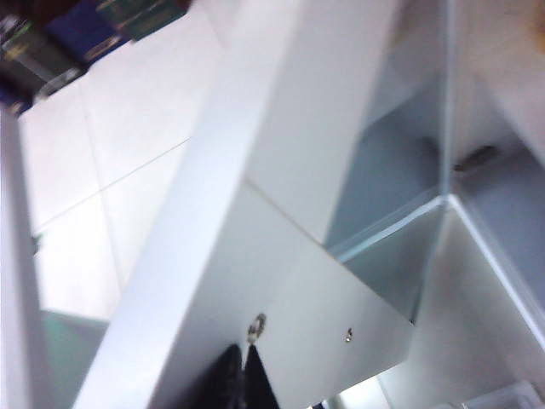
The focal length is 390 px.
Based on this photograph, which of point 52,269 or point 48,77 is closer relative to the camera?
point 52,269

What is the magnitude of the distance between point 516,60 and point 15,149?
0.565 metres

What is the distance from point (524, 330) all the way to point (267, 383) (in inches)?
33.99

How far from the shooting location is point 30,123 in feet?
4.759

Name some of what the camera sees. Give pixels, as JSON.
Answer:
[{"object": "white panel", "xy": [281, 281]}]

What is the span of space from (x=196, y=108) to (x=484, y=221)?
0.842m

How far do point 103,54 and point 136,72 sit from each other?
160 mm

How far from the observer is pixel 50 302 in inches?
45.68

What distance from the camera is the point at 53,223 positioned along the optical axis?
1.254 m

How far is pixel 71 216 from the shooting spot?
4.050 ft

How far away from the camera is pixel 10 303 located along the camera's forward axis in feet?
1.136

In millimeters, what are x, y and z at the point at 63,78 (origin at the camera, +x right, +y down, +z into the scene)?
(-756, -439, 1375)

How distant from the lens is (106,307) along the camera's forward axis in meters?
1.084

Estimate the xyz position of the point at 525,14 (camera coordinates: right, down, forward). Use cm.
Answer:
(28.6, -21.8, 44.4)

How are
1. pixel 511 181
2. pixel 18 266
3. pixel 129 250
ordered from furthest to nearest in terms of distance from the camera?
pixel 129 250
pixel 511 181
pixel 18 266

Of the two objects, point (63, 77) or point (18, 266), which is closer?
point (18, 266)

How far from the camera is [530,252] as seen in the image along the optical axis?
0.757m

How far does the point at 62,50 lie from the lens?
4.229 ft
